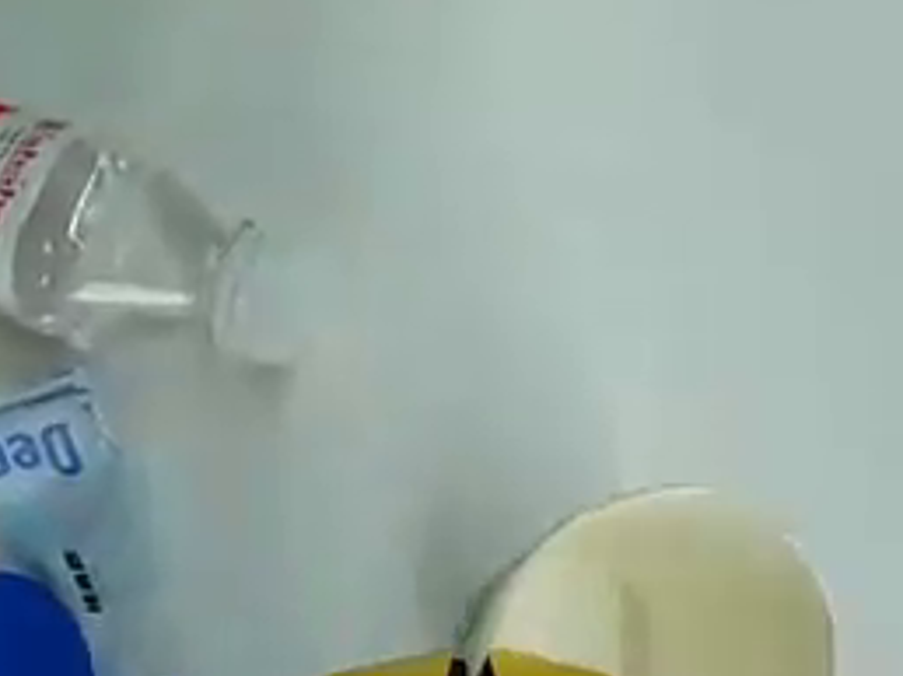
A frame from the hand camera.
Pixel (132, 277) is 1.6 inches above the work surface.
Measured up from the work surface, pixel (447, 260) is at 0.0 inches.
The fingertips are 2.4 inches off the work surface.
